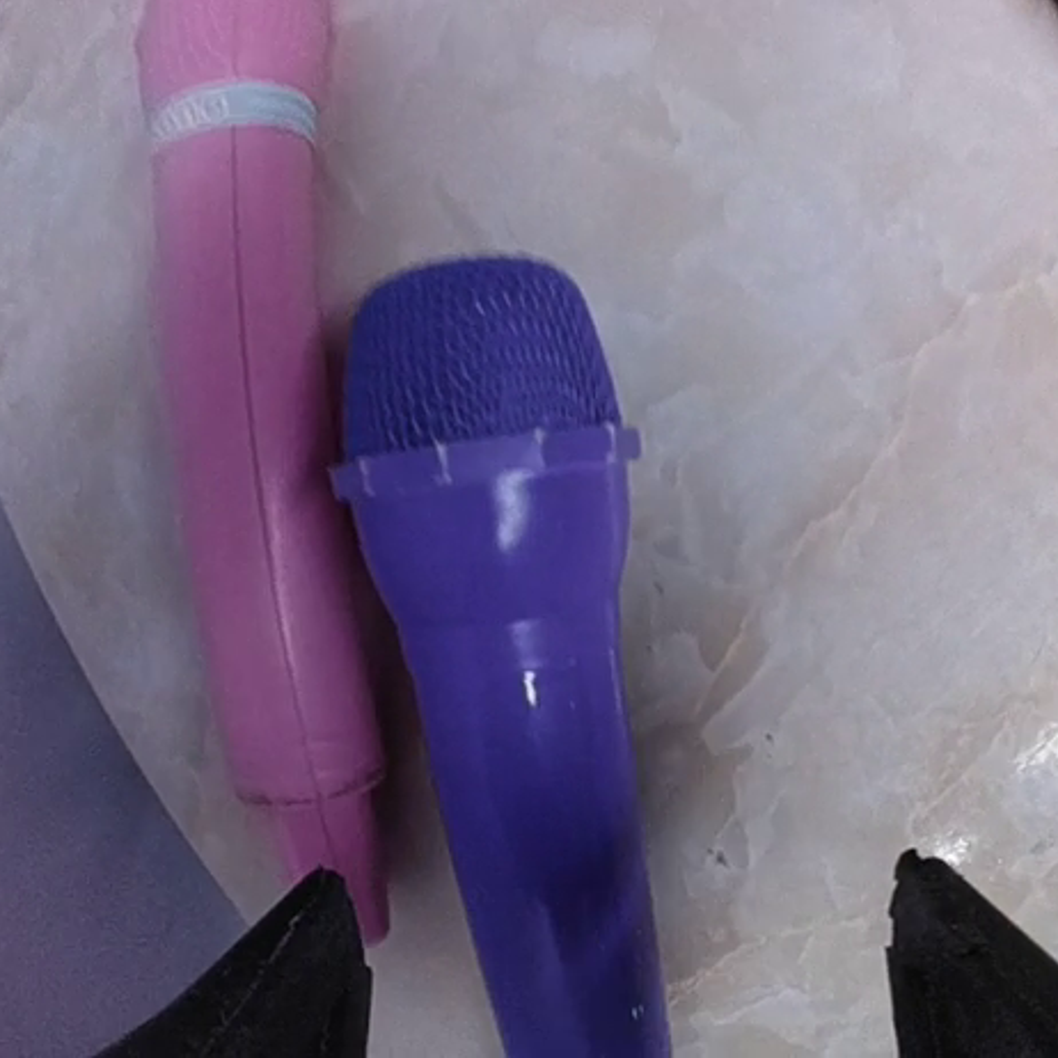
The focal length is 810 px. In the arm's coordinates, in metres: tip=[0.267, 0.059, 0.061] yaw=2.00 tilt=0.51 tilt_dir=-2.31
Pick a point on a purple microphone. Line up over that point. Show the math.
Purple microphone: at (484, 484)
Spot straight below the gripper: (688, 774)
Gap right in the picture ≈ -0.021 m
Gap up in the picture ≈ 0.055 m
Picture right, in the arm's axes = (cos(yaw), sin(yaw)) = (cos(2.00), sin(2.00)) = (-0.416, 0.909)
Picture up, in the arm's axes = (-sin(yaw), cos(yaw)) = (-0.909, -0.416)
Move = gap right × picture right + gap up × picture up = -0.021 × (-0.416, 0.909) + 0.055 × (-0.909, -0.416) = (-0.041, -0.042) m
Target = tip + move = (0.267, 0.059) + (-0.041, -0.042) = (0.226, 0.017) m
Length of the move = √((-0.041)² + (-0.042)²) = 0.059 m
Lined up before moving (within 0.02 m)? 0.059 ≥ 0.02, so no
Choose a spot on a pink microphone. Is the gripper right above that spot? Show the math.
Pink microphone: at (234, 33)
Spot straight below the gripper: (688, 774)
Gap right in the picture ≈ -0.081 m
Gap up in the picture ≈ 0.148 m
Picture right, in the arm's axes = (cos(yaw), sin(yaw)) = (cos(2.00), sin(2.00)) = (-0.416, 0.909)
Picture up, in the arm's axes = (-sin(yaw), cos(yaw)) = (-0.909, -0.416)
Move = gap right × picture right + gap up × picture up = -0.081 × (-0.416, 0.909) + 0.148 × (-0.909, -0.416) = (-0.101, -0.135) m
Target = tip + move = (0.267, 0.059) + (-0.101, -0.135) = (0.166, -0.076) m
Length of the move = √((-0.101)² + (-0.135)²) = 0.169 m
Lined up (within 0.02 m)? 0.169 ≥ 0.02, so no
